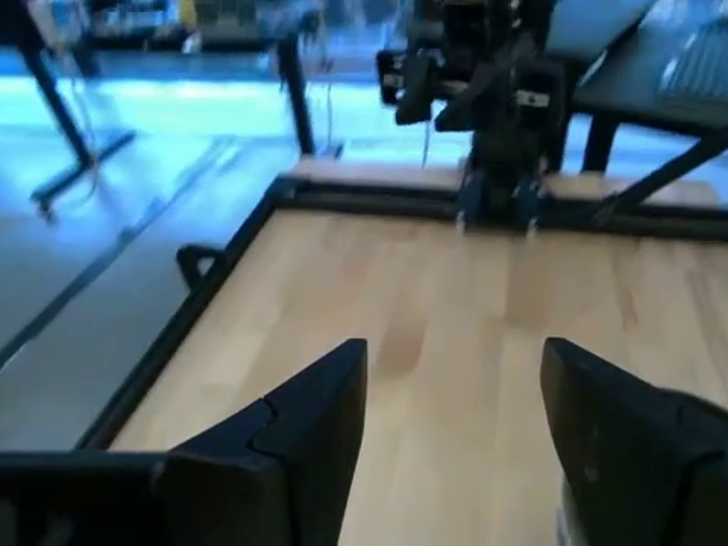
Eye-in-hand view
Query: In terms of depth, which comes first from the camera: the surface at (313, 64) or the surface at (326, 291)?
Result: The surface at (326, 291).
Query: Depth of the surface at (117, 85) from the viewer?
Result: 332 cm.
Query: From the surface at (263, 34), how far is the surface at (631, 276)?
Result: 163 cm.
Query: As seen in the photo, which lies farther from the camera: the surface at (281, 144) or the surface at (631, 276)?
Result: The surface at (281, 144).
Query: What distance is the surface at (197, 93) from the camera at?
Result: 333 cm.
